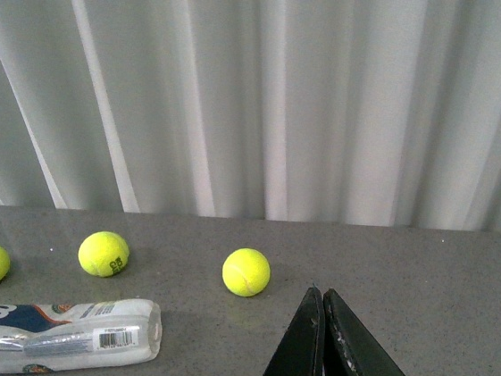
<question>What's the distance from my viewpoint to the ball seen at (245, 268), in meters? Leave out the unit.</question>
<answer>0.487</answer>
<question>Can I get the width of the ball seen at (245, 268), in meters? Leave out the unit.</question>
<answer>0.065</answer>
